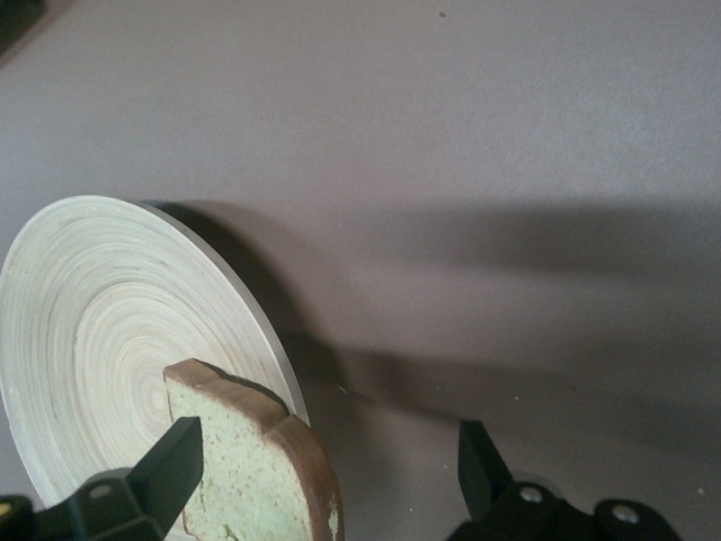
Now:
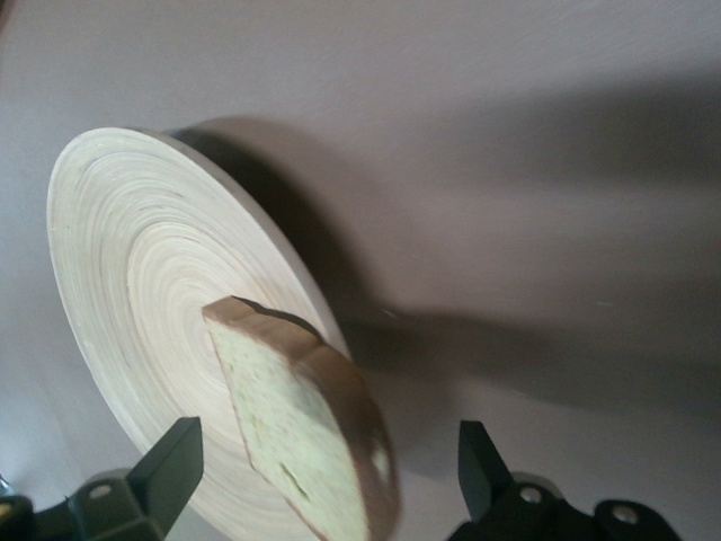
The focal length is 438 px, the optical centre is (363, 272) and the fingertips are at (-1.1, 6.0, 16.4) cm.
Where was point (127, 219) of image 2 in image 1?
[96, 274]
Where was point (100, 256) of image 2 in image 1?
[54, 304]
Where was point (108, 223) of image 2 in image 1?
[73, 275]
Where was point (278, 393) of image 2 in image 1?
[240, 456]
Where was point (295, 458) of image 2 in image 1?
[245, 519]
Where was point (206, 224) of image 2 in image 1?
[184, 292]
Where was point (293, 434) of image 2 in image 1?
[248, 496]
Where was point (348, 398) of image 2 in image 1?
[313, 466]
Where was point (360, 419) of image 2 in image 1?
[321, 485]
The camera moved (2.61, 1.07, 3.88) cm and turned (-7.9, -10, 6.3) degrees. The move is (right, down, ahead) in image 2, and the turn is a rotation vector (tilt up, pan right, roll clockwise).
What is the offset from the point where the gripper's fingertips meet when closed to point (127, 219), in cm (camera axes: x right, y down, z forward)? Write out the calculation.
Same point in image 1: (96, 274)
Lens distortion: small
Without the rotation = (96, 274) rotated by (7.9, 10, -6.3) degrees = (189, 239)
Shift in x = 189 − 127 = 62 px
Pixels from centre = 189 − 363 = -174 px
Depth = (focal length × move right − pixels from centre × move ahead) / shift = (438 × 2.61 − (-174) × 3.88) / 62 = (1143.18 − (-675.12)) / 62 = 1818.3 / 62 = 29.3 cm
Right of the camera ≈ -15.9 cm
Down from the camera ≈ -3.6 cm
From the fingertips = (right, down, depth) − fingertips = (-15.9, -3.6, 29.3) − (-1.1, 6.0, 16.4) = (-14.8, -9.6, 12.9) cm
Is that point where the fingertips would close? no
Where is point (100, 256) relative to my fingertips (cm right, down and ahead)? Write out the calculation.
Same point in image 1: (54, 304)
Lens distortion: small
Without the rotation = (54, 304) rotated by (7.9, 10, -6.3) degrees = (160, 270)
Shift in x = 160 − 100 = 60 px
Pixels from centre = 160 − 363 = -203 px
Depth = (focal length × move right − pixels from centre × move ahead) / shift = (438 × 2.61 − (-203) × 3.88) / 60 = (1143.18 − (-787.64)) / 60 = 1930.82 / 60 = 32.2 cm
Right of the camera ≈ -19.5 cm
Down from the camera ≈ -1.2 cm
From the fingertips = (right, down, depth) − fingertips = (-19.5, -1.2, 32.2) − (-1.1, 6.0, 16.4) = (-18.4, -7.2, 15.8) cm
Is that point where the fingertips would close? no
